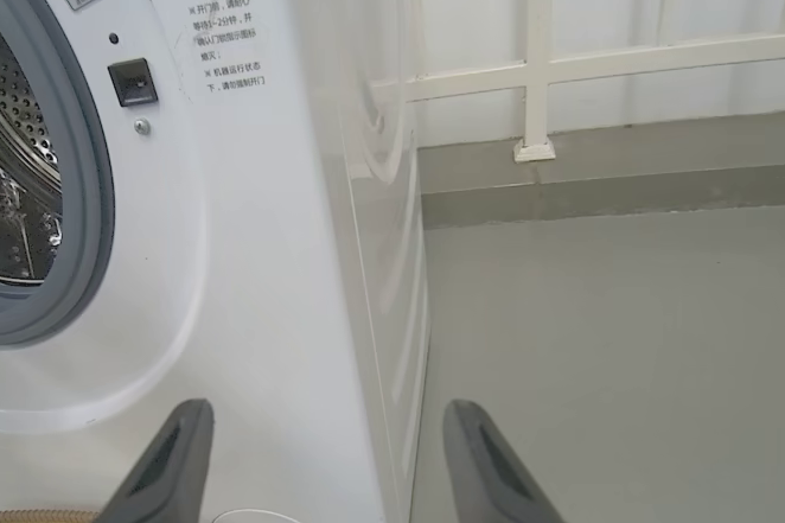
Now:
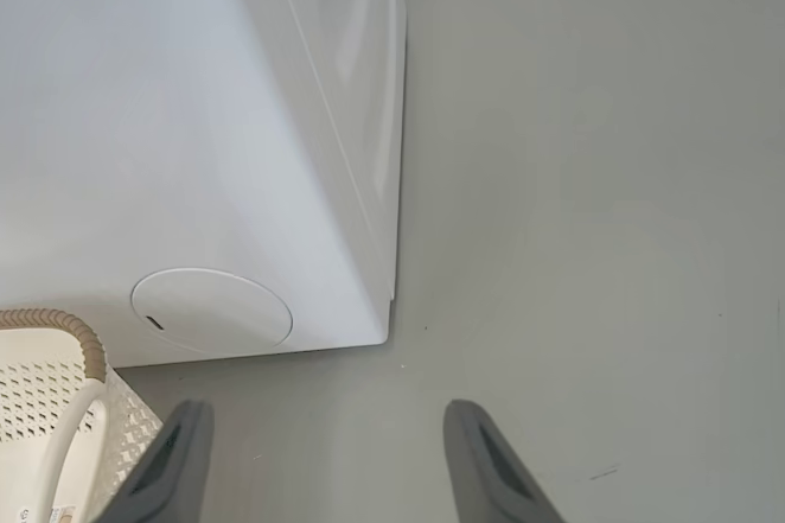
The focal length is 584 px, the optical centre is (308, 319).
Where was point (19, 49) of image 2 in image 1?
[222, 371]
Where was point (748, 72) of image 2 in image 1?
[678, 423]
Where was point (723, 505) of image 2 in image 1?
out of view
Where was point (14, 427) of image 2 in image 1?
out of view
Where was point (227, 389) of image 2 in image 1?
out of view
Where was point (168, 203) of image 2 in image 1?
[272, 465]
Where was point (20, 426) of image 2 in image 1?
out of view
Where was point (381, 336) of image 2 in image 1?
out of view
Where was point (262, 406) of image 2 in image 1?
out of view
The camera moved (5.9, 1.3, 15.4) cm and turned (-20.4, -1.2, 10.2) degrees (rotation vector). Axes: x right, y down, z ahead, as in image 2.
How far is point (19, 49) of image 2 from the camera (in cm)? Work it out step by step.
Same point in image 1: (222, 371)
Lens distortion: small
With the camera's turn undone = (222, 371) rotated by (20.4, 1.2, -10.2) degrees = (224, 174)
Disparity in x = 224 − 19 = 205 px
Pixels from centre = 224 − 308 = -84 px
Depth = (focal length × move right − pixels from centre × move ahead) / disparity = (584 × 5.9 − (-84) × 15.4) / 205 = (3445.6 − (-1293.6)) / 205 = 4739.2 / 205 = 23.1 cm
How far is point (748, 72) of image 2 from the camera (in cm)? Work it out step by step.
Same point in image 1: (678, 423)
Lens distortion: too large to triangulate
Depth ≈ 43.5 cm
